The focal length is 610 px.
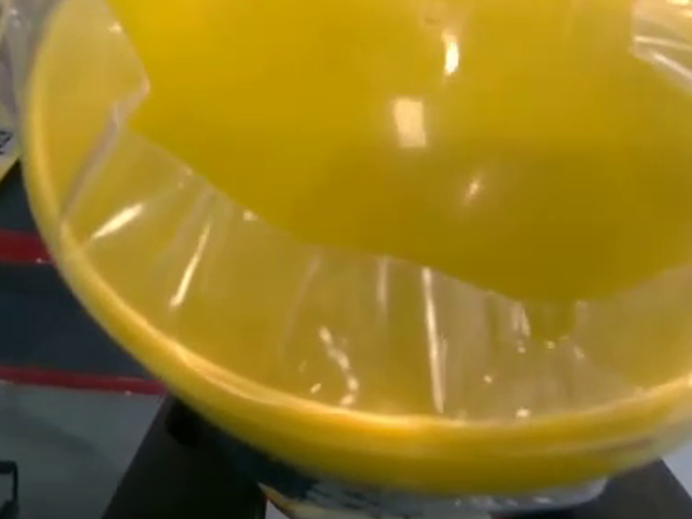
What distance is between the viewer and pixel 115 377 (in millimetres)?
1039

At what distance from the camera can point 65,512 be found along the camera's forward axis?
3.349ft

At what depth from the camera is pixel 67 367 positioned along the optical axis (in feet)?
3.378

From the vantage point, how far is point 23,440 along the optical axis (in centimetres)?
105.6

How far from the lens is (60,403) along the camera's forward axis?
1088 mm

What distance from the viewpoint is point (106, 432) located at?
1.081 meters

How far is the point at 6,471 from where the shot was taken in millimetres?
1037

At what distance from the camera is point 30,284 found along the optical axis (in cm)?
107.5
